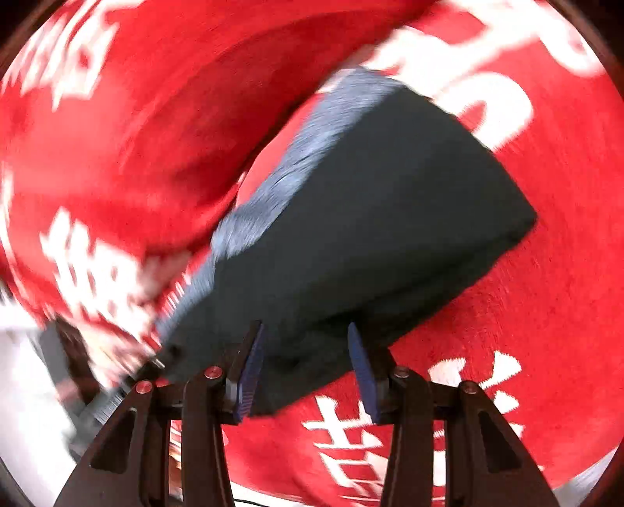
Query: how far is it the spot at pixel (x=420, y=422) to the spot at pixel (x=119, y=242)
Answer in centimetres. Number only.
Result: 40.1
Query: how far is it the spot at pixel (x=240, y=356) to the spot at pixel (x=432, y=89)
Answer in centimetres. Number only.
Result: 21.5
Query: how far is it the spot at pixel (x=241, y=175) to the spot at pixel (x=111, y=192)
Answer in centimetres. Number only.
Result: 18.7
